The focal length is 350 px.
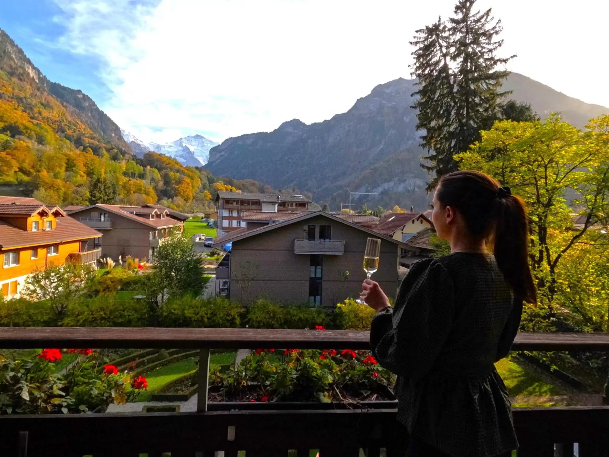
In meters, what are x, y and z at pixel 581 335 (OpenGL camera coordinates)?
(1.38, -0.53, -1.79)

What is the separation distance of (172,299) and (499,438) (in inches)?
664

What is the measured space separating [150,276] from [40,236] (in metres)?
9.10

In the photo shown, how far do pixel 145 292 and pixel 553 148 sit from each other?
55.5 feet

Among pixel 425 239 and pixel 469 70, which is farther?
pixel 425 239

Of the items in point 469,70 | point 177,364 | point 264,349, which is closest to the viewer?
point 264,349

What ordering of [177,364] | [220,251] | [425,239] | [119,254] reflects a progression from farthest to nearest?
[220,251] → [119,254] → [425,239] → [177,364]

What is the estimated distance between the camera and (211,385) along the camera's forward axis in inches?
74.0

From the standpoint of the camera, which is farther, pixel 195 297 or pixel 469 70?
pixel 195 297

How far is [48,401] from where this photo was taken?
5.05ft

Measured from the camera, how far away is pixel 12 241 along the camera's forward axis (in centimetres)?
1844

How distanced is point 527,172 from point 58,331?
11860 mm

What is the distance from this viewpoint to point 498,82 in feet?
51.3

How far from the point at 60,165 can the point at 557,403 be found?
7783 centimetres

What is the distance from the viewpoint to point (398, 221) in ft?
105

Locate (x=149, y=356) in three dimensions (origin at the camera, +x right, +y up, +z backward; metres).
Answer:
(-5.69, -4.67, -12.55)

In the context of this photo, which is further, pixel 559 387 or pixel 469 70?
pixel 469 70

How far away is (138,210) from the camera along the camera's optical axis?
39.6m

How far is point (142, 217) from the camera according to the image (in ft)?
123

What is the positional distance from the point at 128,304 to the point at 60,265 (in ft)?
25.2

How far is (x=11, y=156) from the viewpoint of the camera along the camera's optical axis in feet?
201

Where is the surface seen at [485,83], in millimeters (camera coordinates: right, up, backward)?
(7855, 6329, -15492)

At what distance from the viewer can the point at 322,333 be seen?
5.15 feet
